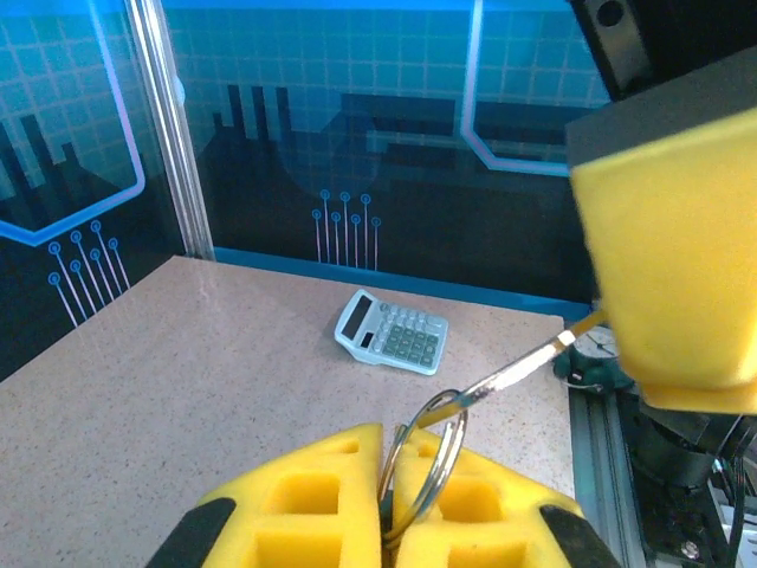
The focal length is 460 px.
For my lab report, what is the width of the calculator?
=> 0.146 metres.
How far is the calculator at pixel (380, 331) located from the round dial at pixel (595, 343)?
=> 0.279 metres.
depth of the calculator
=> 0.636 metres.
